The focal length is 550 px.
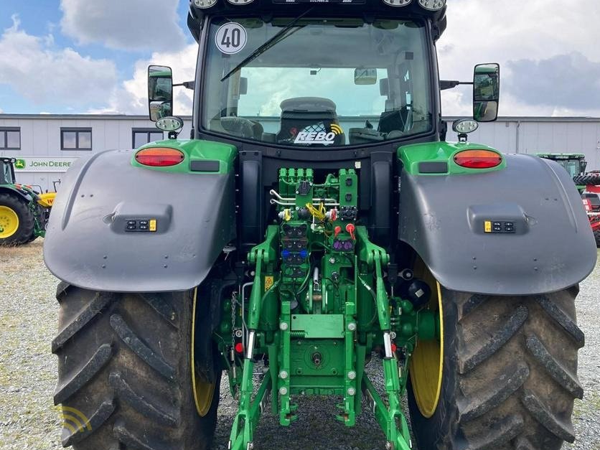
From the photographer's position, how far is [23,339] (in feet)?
16.7

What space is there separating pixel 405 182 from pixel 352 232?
36cm

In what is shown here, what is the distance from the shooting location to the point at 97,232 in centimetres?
210

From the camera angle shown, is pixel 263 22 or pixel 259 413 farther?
pixel 263 22

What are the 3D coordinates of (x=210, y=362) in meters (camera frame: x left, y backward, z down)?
(0.40, -2.45, 0.62)

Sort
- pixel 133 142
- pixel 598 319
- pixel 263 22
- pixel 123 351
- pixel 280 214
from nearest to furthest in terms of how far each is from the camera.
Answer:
pixel 123 351 < pixel 280 214 < pixel 263 22 < pixel 598 319 < pixel 133 142

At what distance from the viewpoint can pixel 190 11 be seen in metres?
3.02

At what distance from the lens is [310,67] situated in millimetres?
3052

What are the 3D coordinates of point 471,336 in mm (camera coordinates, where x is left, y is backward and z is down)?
(-657, -2089, 426)

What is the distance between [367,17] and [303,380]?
1.91 metres

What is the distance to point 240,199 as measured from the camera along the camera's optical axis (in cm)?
279

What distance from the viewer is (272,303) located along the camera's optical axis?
2487mm

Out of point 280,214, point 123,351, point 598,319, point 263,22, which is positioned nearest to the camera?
point 123,351

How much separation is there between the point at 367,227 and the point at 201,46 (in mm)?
1325

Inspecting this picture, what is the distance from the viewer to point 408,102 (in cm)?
308

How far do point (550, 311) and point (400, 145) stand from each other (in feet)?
4.00

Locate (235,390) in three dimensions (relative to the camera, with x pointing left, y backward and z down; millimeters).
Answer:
(316, -2673, 815)

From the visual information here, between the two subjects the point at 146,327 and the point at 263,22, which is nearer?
the point at 146,327

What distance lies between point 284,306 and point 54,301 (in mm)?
5579

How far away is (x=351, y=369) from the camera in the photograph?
2282mm

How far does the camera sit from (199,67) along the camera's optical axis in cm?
301

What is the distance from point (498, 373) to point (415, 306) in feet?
2.05
